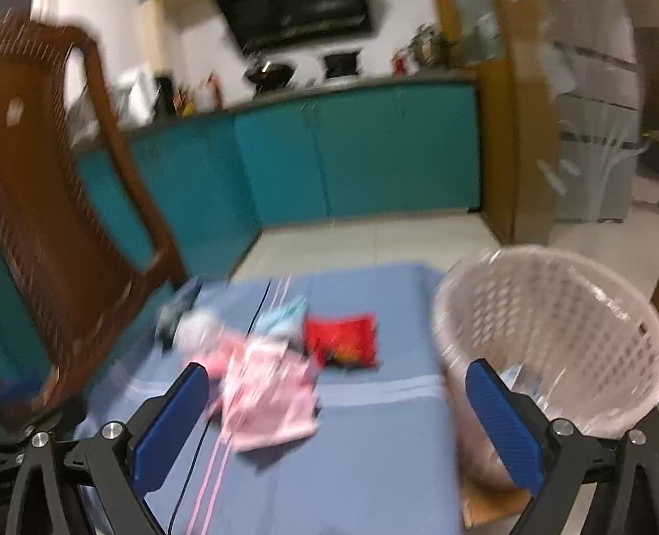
**At which pixel can you see a pale lattice basket, and how far away, in centimeters? Don't guess: give 'unknown' if it isn't shown.**
x=555, y=332, 34 cm

**What distance is the point at x=203, y=33 from the camera at? (Unit: centimeters) Answer in a sentence.**
It's about 159 cm away.

